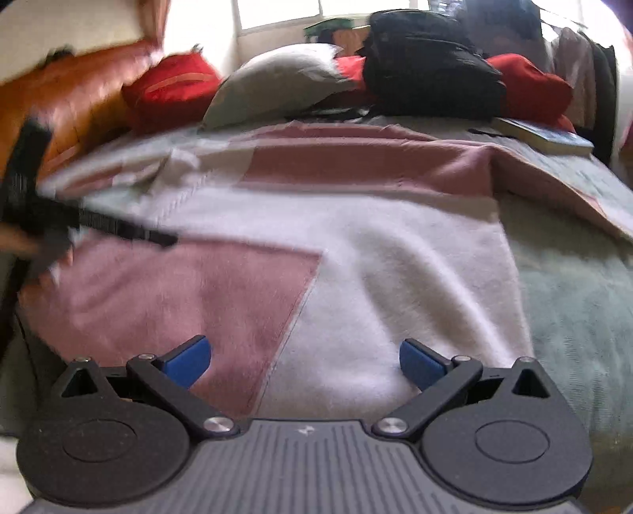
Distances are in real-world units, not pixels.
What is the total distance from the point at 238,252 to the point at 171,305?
6.5 cm

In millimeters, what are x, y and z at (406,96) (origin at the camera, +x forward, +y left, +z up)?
(547, -225, 393)

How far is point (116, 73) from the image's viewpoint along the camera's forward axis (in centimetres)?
103.2

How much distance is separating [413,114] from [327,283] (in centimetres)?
61.0

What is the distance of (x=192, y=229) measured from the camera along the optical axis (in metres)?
0.256

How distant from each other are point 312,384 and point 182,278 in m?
0.127

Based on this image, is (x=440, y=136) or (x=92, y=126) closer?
(x=440, y=136)

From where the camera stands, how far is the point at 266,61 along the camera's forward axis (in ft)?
2.386

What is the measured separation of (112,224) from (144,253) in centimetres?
5.2

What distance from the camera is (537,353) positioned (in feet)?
0.424

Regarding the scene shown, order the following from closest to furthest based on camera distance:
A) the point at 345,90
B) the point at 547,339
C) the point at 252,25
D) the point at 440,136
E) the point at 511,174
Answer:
the point at 547,339
the point at 511,174
the point at 440,136
the point at 345,90
the point at 252,25

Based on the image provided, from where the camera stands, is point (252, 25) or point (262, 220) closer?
point (262, 220)

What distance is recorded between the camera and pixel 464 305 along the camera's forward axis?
156 millimetres

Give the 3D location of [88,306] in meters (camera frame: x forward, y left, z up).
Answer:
(0.198, 0.183, -0.029)

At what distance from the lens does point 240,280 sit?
7.72 inches

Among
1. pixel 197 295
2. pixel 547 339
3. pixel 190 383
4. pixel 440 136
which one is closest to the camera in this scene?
pixel 190 383

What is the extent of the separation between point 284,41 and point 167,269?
2638mm

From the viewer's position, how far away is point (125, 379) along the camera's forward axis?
7.5cm

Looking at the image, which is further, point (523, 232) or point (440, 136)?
point (440, 136)

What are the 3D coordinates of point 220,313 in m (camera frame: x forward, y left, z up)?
(0.178, 0.054, -0.026)

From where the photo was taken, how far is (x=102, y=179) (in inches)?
18.54

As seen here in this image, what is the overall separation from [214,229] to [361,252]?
13.1cm

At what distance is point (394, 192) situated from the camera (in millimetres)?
259
